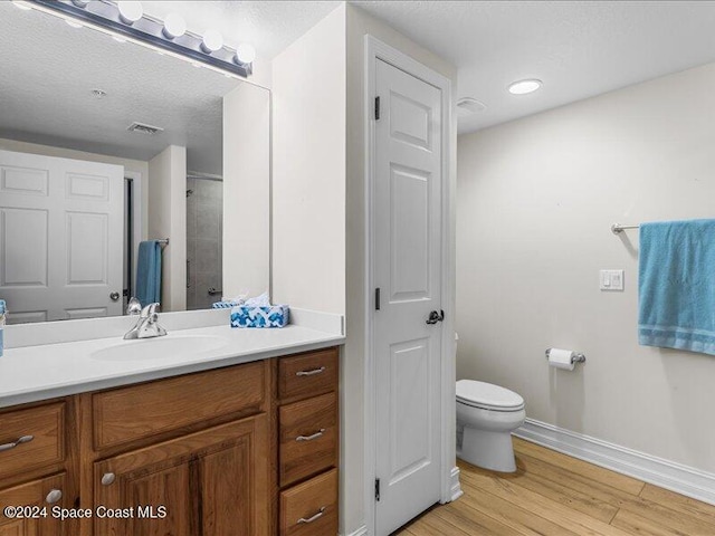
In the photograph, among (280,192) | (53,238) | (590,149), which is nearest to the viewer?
(53,238)

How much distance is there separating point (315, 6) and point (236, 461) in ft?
5.57

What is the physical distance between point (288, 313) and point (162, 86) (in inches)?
44.6

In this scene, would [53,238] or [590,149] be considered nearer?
[53,238]

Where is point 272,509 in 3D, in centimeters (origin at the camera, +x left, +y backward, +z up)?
(30, -136, -84)

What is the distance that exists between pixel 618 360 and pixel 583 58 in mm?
1659

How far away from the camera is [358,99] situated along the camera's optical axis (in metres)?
1.57

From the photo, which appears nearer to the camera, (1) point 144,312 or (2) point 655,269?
(1) point 144,312

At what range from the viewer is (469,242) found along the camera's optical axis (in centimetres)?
299

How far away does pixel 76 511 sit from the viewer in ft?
3.28

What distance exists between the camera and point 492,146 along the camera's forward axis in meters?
2.83

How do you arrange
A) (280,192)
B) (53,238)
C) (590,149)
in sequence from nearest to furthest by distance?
(53,238) → (280,192) → (590,149)

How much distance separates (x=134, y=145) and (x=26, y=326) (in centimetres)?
80

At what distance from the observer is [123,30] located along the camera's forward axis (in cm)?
153

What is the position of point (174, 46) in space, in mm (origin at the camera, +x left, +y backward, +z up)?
(770, -1644, 934)

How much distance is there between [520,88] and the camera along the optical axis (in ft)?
7.30

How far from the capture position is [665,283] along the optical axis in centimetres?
204

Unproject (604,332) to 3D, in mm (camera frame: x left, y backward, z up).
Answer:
(-1477, -2328, -383)

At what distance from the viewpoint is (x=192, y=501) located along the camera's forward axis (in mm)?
1189

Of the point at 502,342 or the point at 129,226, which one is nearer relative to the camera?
the point at 129,226

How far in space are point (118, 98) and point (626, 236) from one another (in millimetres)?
2652

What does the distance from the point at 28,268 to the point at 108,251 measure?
256 millimetres

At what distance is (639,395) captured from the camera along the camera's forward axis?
2.20 meters
